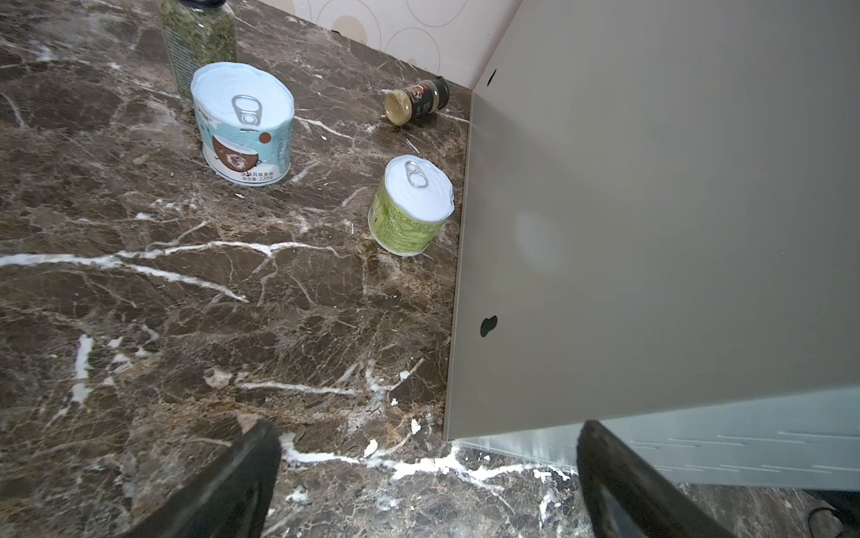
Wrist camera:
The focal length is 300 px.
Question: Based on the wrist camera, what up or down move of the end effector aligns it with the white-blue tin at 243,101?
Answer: You need 9.2 cm up.

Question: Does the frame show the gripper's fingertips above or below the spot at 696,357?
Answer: The gripper's fingertips appear below the spot at 696,357 in the frame.

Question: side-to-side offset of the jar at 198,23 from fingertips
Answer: Estimate: 17.7 cm to the left.

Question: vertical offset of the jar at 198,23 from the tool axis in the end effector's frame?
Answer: Target offset 14.4 cm up.

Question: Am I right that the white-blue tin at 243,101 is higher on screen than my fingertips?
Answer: Yes.

